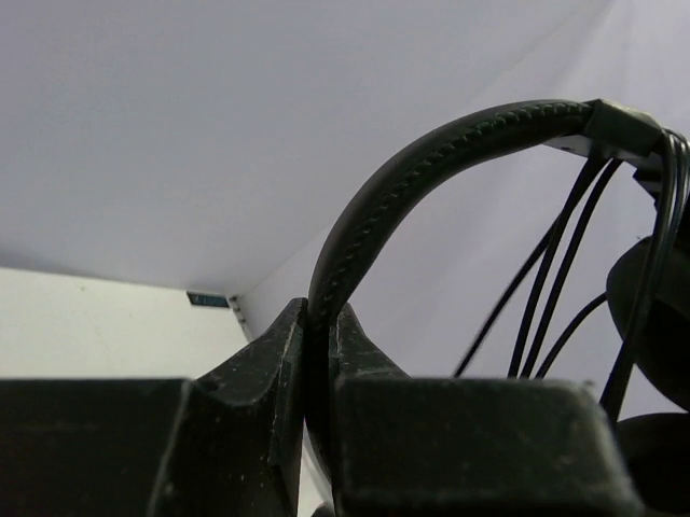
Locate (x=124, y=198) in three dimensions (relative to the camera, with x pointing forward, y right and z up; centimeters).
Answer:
(58.2, -29.4, 8.8)

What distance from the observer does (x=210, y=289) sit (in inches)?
34.54

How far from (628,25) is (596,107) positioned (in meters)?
0.82

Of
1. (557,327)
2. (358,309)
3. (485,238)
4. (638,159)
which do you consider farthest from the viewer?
(358,309)

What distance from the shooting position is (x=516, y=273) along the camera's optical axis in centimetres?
72.5

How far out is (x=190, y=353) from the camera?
0.72 metres

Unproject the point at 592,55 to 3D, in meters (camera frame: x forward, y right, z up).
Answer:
(0.741, 0.453, 0.367)

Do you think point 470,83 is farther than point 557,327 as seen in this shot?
Yes

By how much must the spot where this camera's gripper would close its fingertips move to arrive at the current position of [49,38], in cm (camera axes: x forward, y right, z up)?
(23.8, -26.1, 22.5)

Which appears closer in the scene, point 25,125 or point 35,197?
point 25,125

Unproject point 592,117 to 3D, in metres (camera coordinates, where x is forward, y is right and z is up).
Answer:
(0.121, 0.074, 0.042)

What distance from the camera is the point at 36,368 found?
0.51 meters

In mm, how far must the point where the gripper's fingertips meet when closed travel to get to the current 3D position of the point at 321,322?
34

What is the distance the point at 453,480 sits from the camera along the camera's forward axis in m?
0.03

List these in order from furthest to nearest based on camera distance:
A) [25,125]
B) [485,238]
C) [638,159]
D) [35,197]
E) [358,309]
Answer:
[358,309] → [485,238] → [35,197] → [25,125] → [638,159]

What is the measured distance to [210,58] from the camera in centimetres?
48.3

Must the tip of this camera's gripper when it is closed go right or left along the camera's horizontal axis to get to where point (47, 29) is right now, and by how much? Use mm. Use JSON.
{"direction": "left", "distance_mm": 259}

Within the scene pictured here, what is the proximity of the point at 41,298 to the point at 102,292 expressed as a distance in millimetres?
97

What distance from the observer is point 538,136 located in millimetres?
113

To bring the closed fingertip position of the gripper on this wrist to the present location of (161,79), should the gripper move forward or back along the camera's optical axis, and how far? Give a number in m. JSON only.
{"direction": "forward", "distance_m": 0.323}

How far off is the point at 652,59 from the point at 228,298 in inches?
35.75

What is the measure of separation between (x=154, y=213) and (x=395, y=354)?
0.49m

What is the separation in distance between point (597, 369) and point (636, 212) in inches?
10.10

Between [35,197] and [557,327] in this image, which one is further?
[557,327]

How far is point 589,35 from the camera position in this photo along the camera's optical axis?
0.75 meters

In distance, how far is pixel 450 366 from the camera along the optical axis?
753mm

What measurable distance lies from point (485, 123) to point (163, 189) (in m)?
0.57
